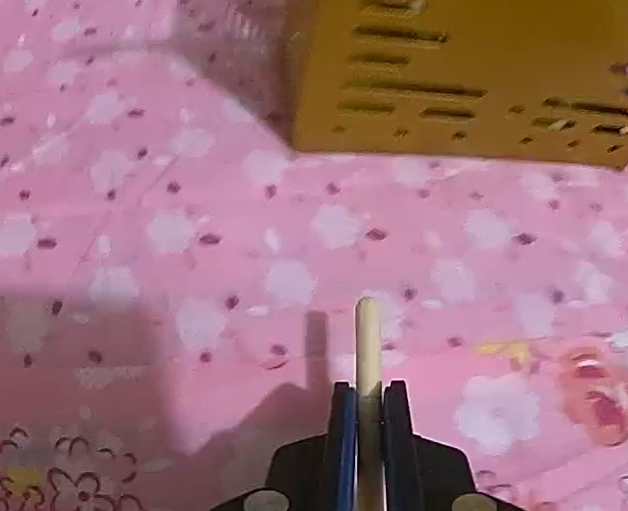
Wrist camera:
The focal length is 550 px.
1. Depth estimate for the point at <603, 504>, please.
Roughly 0.137 meters from the viewpoint.
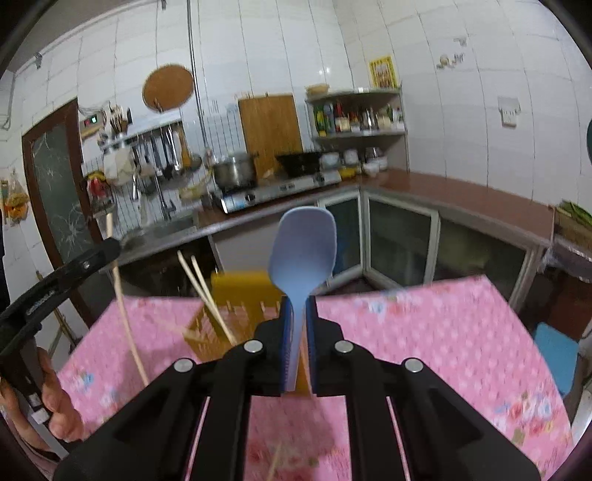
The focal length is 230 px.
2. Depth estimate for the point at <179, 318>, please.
Roughly 0.456 meters from the viewpoint.
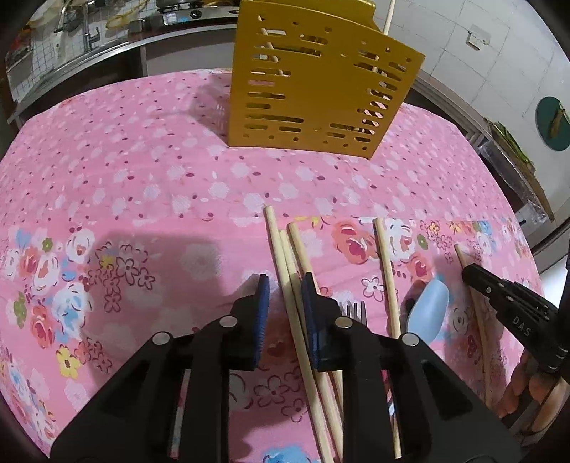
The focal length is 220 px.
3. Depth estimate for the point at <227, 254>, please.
Roughly 0.132 meters from the viewpoint.
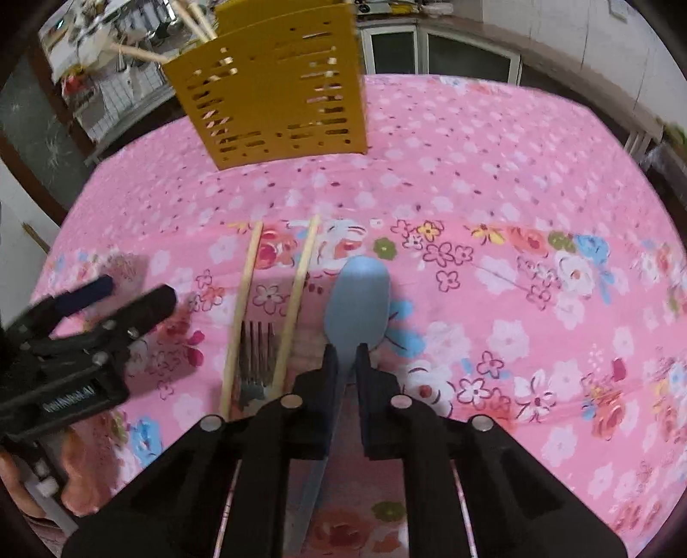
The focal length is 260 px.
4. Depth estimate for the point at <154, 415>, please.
Roughly 0.125 meters from the viewpoint.
